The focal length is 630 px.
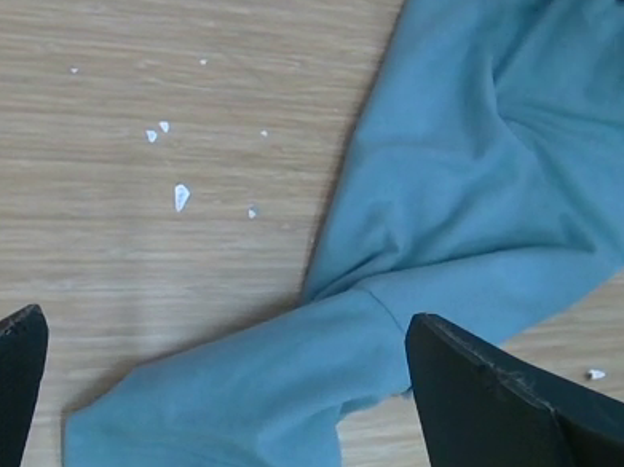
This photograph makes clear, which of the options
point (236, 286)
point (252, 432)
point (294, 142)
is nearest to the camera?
point (252, 432)

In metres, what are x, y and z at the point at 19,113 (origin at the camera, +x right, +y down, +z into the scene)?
(-0.168, -0.069, 0.346)

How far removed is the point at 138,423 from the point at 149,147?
16.2 cm

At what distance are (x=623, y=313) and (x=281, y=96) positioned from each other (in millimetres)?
325

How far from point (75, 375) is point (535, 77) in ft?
1.240

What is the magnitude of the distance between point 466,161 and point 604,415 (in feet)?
1.203

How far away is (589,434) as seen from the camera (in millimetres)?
78

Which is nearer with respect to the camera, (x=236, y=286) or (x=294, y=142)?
(x=236, y=286)

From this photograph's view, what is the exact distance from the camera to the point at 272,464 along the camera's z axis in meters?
0.335

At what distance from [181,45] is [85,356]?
0.201m

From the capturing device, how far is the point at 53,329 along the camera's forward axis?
0.339m

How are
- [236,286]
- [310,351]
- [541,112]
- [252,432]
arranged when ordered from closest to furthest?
[252,432] < [310,351] < [236,286] < [541,112]

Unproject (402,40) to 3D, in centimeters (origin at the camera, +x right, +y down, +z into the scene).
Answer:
(6.3, -13.7, 45.4)

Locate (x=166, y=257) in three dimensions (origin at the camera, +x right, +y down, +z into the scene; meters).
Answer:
(-0.088, 0.014, 0.372)

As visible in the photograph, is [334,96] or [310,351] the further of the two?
[334,96]

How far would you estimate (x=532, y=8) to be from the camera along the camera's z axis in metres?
0.484

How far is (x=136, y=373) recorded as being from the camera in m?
0.340

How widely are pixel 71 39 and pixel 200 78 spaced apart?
82 mm

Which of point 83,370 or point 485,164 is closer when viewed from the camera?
point 83,370

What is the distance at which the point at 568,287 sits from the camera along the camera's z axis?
1.546 ft

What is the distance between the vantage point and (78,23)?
0.367 meters

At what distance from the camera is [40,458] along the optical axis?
327 millimetres

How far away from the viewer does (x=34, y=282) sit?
0.337 m
